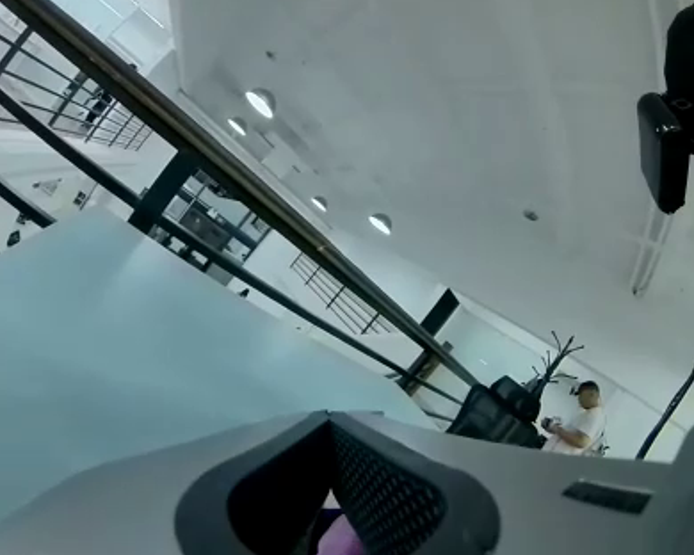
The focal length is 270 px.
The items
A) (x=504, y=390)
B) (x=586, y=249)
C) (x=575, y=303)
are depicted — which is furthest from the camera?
(x=575, y=303)

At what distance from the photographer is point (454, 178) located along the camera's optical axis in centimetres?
366.9

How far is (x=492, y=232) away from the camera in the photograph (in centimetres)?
403.3

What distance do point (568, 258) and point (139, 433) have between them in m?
4.81

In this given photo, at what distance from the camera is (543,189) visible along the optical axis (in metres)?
2.89

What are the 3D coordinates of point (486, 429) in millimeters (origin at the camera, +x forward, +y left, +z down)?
(1520, -913, 993)

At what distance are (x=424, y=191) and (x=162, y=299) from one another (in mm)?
4437

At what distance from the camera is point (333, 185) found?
5677mm

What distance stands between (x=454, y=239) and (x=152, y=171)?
697.2cm

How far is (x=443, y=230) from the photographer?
4.68 meters

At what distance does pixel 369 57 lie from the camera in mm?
2783

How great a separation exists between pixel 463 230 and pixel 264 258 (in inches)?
216.46

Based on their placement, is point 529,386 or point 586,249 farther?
point 586,249

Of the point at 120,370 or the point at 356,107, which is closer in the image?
the point at 120,370

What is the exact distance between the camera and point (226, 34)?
3065 millimetres

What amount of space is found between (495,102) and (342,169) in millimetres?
3165

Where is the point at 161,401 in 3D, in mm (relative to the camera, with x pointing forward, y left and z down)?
(206, 171, 116)

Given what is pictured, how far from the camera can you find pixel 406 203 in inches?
187.98

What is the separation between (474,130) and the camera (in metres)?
2.88

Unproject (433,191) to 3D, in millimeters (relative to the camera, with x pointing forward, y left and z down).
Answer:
(4128, -1402, -1392)

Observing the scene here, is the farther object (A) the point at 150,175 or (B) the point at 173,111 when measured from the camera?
(A) the point at 150,175

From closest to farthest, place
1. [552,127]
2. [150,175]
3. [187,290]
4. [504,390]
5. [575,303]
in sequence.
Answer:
[187,290] → [504,390] → [552,127] → [575,303] → [150,175]

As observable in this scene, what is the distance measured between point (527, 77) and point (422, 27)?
3.889ft
